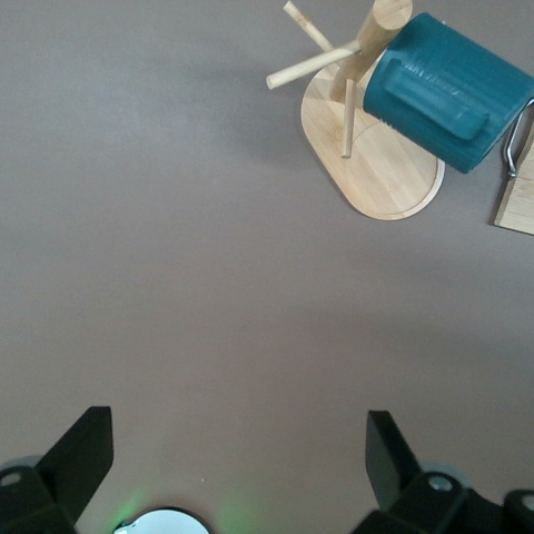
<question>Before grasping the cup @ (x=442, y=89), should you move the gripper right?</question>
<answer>yep</answer>
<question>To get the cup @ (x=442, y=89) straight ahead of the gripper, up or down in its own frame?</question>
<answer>up</answer>
